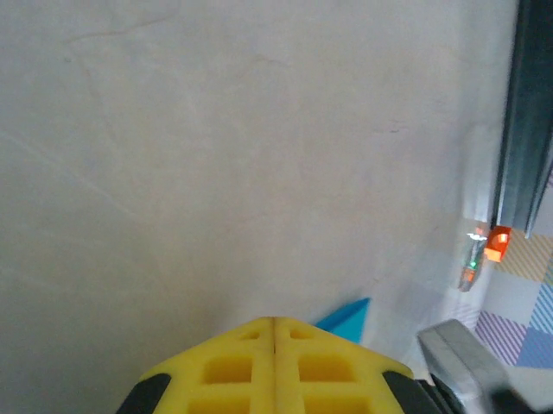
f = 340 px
point [473, 240] camera range - 38.3 centimetres
dist point [111, 71] to point [412, 90] - 13.7 centimetres
measured depth of point [89, 337] - 6.7 centimetres
